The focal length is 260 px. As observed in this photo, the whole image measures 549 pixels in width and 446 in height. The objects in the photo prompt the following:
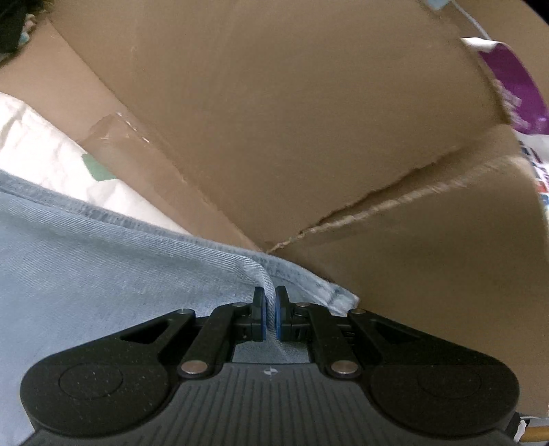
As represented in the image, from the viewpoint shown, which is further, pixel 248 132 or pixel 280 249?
pixel 280 249

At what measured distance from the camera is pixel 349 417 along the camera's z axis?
39 millimetres

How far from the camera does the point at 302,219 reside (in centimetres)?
14.4

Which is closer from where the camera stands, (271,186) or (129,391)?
(129,391)

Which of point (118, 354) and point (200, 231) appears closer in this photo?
point (118, 354)

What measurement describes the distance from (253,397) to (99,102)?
0.887 feet

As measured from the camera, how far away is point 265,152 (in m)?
0.124

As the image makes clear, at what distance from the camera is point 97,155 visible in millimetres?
178

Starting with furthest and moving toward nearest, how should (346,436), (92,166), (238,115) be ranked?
(92,166), (238,115), (346,436)

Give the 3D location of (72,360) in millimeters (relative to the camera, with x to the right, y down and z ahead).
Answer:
(-53, 34, 45)

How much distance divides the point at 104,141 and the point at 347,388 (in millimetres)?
246

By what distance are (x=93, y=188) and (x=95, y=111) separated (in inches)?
3.48

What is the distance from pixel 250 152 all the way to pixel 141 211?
109 mm

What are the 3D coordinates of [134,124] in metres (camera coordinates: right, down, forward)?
(-0.125, -0.096, 0.191)

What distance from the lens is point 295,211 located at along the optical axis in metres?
0.142

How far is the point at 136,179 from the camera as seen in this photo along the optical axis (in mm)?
190

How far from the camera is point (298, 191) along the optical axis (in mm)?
130

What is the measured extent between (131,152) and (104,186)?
0.131 ft

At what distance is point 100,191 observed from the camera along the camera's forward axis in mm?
169

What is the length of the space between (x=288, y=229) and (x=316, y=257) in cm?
2.5

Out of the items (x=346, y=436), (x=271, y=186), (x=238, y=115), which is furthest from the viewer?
(x=271, y=186)

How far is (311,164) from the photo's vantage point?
4.43 inches

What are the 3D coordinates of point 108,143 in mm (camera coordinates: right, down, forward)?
(-149, -79, 185)
